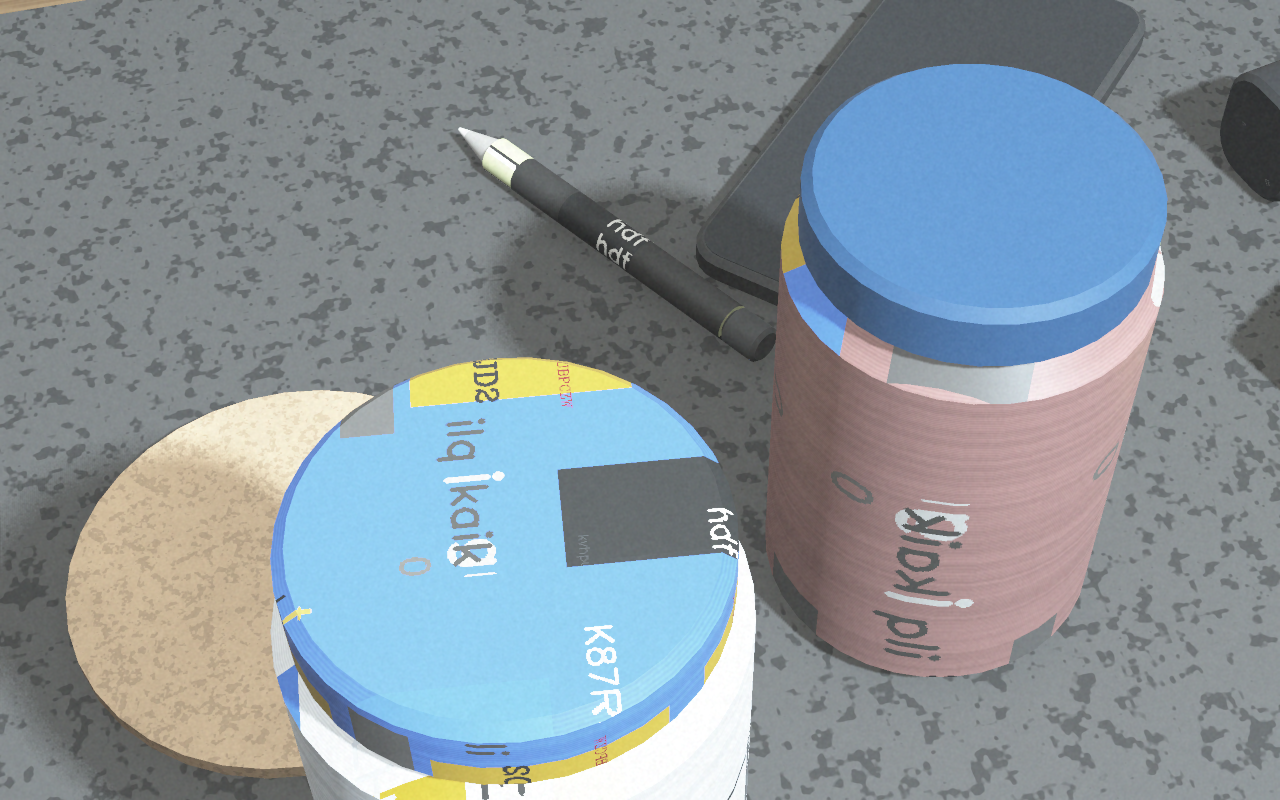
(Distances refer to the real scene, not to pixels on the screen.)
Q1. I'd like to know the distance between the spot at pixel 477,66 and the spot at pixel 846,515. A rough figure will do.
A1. Best guess: 216 mm.

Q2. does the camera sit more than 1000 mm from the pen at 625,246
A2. No

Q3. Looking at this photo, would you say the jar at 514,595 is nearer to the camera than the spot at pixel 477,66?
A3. Yes

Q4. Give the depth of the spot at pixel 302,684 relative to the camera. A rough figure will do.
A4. It's about 281 mm away.

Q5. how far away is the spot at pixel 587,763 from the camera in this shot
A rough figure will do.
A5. I'd say 266 mm.

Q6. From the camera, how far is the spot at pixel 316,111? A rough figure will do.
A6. Its depth is about 546 mm.

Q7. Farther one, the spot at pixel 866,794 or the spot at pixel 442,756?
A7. That would be the spot at pixel 866,794.

